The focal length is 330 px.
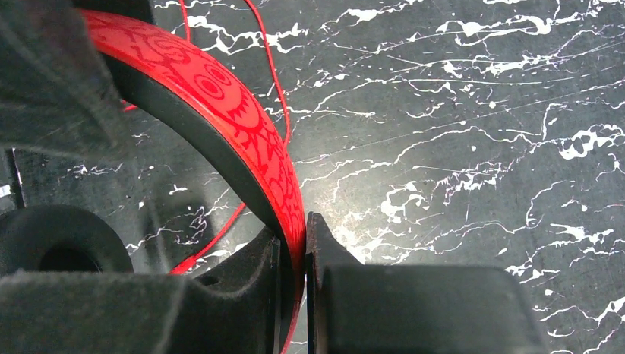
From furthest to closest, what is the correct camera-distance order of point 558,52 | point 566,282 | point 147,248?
point 558,52
point 566,282
point 147,248

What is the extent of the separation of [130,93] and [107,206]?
0.250 m

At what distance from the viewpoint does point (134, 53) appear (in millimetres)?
86

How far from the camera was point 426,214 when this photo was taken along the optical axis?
1.018ft

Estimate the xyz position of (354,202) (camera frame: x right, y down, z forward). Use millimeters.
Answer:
(39, 24, 307)

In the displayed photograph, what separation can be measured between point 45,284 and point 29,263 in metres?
0.109

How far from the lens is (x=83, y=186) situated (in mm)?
293

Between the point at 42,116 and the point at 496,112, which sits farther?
the point at 496,112

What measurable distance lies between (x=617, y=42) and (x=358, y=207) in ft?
1.056

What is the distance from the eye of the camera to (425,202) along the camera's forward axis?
1.021 ft

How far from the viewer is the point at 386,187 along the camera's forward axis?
12.22 inches

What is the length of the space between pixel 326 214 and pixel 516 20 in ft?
0.910

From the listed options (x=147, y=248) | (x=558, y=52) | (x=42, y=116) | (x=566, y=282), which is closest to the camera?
(x=42, y=116)

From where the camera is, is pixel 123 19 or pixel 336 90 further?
pixel 336 90

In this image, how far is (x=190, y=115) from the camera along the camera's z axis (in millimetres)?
88

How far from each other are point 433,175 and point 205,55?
10.09 inches

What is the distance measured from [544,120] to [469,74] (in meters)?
0.089

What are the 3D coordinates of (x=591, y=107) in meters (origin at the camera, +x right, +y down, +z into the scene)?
(0.283, -0.071, 0.330)

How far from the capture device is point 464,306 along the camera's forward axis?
31 millimetres

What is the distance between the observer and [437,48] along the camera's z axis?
32.5 cm

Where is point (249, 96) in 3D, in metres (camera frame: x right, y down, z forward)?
(-0.021, -0.027, 0.113)

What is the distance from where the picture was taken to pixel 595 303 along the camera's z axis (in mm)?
313
